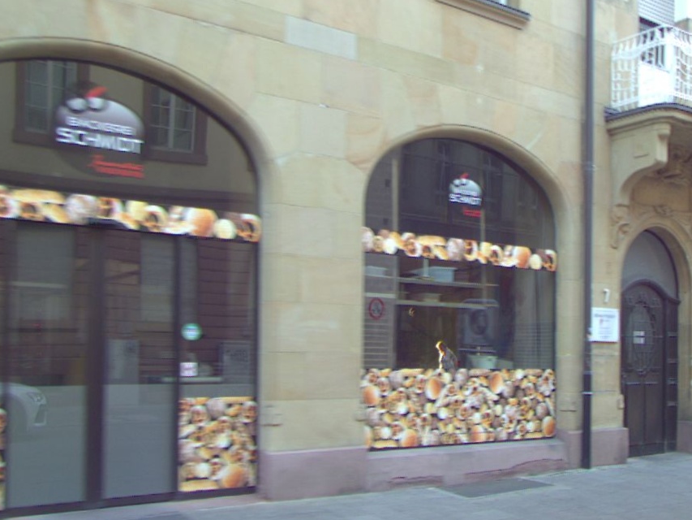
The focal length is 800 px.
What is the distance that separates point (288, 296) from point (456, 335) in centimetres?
556

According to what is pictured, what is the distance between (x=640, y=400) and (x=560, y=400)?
2.01 metres

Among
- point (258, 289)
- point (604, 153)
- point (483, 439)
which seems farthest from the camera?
point (604, 153)

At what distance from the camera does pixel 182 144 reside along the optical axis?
9.97 m

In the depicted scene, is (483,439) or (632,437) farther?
(632,437)

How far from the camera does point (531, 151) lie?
948 cm

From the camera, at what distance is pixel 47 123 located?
652 centimetres

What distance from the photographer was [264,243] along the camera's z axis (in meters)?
7.41

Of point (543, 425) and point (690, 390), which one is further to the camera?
point (690, 390)

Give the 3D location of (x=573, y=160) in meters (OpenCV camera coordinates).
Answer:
(2.78, -1.15, 9.88)

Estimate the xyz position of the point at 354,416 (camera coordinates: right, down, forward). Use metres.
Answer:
(0.08, 1.49, 7.82)

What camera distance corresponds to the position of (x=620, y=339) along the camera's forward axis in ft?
35.4

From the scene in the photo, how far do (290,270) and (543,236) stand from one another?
13.0 ft

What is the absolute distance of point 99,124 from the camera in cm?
679

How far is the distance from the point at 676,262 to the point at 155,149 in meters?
7.32

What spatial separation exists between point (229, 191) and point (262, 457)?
253 cm

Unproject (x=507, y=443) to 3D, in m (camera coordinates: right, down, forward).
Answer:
(1.84, 2.00, 8.93)

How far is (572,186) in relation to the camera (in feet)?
32.3

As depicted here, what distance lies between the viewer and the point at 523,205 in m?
10.3

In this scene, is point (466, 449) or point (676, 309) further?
point (676, 309)

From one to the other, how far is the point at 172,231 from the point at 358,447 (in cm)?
266

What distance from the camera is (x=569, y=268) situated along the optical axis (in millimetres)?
9719

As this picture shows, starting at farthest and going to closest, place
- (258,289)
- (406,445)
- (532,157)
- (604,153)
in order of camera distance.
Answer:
(604,153) → (532,157) → (406,445) → (258,289)
